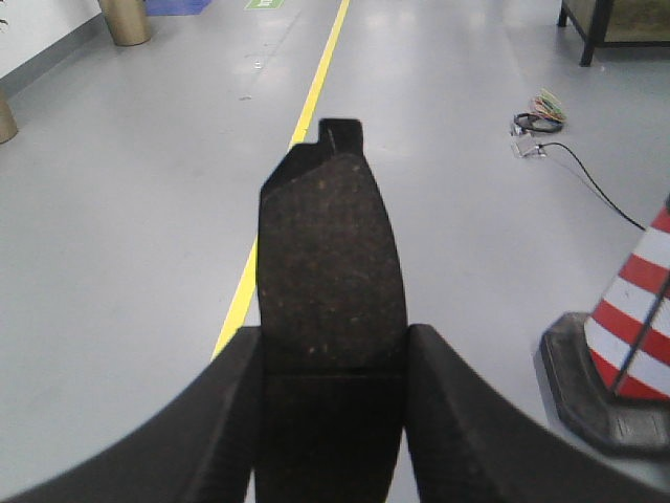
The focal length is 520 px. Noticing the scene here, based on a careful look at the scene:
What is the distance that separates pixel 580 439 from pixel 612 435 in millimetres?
67

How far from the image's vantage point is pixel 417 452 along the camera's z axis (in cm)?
10.8

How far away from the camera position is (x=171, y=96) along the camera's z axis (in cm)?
274.0

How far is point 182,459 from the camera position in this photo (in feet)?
0.239

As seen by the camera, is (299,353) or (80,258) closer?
(299,353)

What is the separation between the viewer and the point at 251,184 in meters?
2.035

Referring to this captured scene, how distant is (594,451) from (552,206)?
932 mm

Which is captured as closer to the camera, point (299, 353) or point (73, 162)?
point (299, 353)

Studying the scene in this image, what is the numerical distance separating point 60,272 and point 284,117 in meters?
1.223

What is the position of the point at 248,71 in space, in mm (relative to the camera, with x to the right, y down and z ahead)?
(-491, -933, 2949)

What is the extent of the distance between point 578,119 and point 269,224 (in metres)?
2.504

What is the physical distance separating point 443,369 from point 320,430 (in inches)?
1.49

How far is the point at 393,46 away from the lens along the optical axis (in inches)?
123.08

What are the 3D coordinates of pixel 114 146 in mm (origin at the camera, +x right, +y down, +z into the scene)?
(-1001, -406, 2360)

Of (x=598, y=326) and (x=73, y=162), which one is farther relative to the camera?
(x=73, y=162)

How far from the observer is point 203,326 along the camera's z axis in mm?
1485

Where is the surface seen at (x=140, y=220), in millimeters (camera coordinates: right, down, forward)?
(-711, -55, 1900)

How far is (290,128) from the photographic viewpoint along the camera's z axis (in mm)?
2384

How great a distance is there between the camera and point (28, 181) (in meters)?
2.167

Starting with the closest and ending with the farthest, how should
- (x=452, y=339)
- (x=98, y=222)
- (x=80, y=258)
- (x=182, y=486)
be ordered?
(x=182, y=486) → (x=452, y=339) → (x=80, y=258) → (x=98, y=222)

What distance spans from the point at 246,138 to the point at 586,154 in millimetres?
1436

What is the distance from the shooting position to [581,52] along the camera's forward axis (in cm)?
289.0

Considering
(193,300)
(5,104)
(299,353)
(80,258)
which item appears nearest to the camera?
(299,353)
